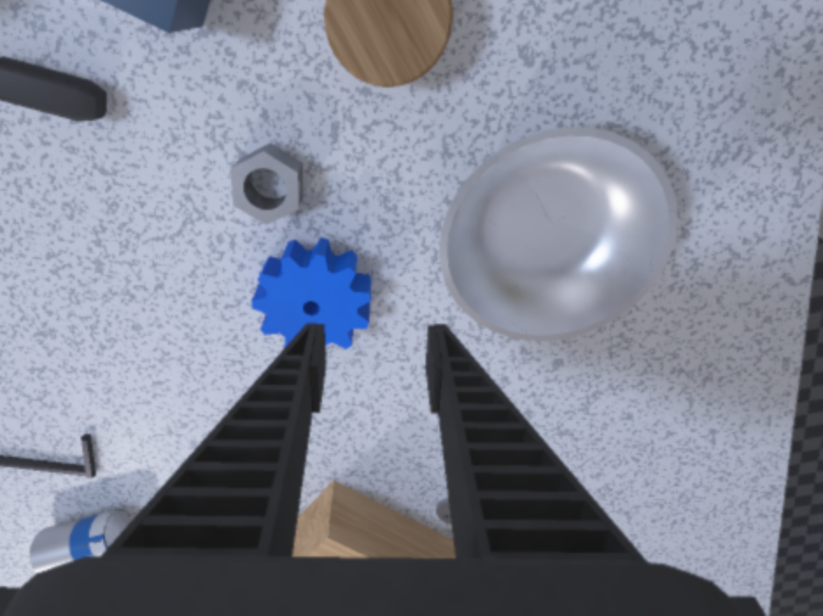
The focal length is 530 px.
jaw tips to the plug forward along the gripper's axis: 6.7 cm
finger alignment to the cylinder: 0.3 cm to the right, 8.7 cm up
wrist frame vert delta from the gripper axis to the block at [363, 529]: 16.1 cm down
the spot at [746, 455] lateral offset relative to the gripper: 19.9 cm to the right
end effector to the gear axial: 6.1 cm
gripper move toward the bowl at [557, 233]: 7.5 cm to the right, 0.4 cm up, 7.4 cm forward
